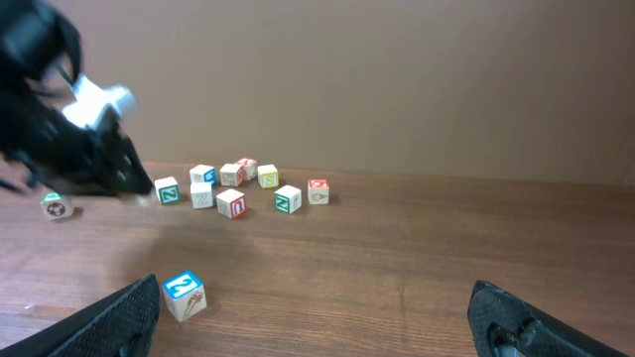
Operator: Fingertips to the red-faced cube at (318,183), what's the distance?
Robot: 0.420 m
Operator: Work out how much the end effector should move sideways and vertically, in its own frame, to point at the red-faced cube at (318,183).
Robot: right 0.005 m and down 0.151 m
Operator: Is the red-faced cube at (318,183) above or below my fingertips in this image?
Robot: above
